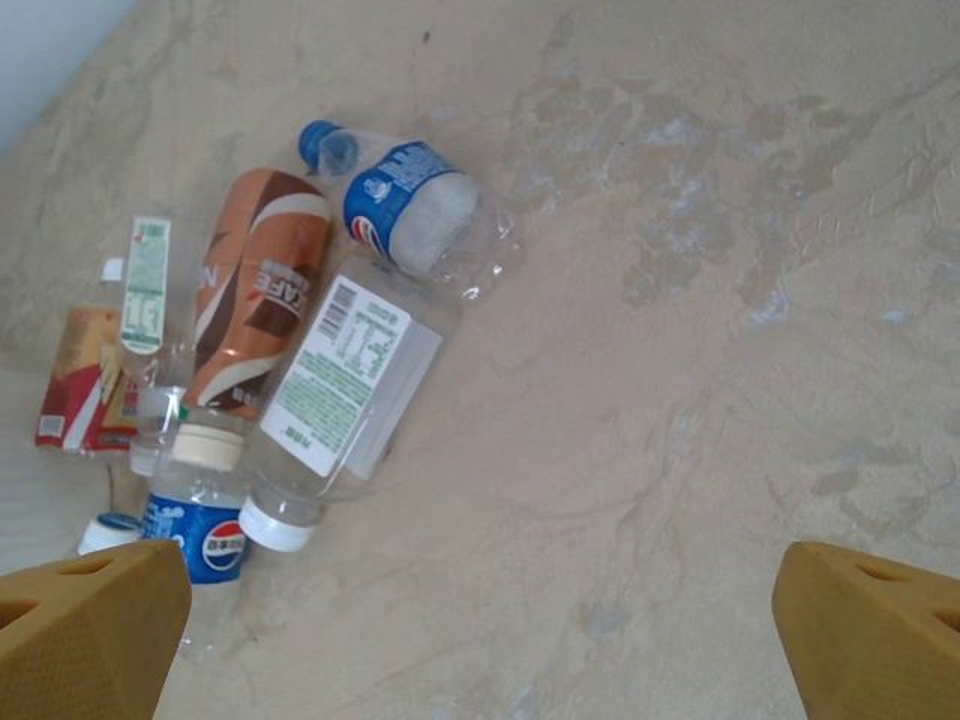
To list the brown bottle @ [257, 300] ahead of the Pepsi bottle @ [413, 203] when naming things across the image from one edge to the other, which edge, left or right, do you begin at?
Left.
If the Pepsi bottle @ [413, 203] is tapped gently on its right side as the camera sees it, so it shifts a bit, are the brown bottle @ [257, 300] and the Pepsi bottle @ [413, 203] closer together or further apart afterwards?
Closer together.
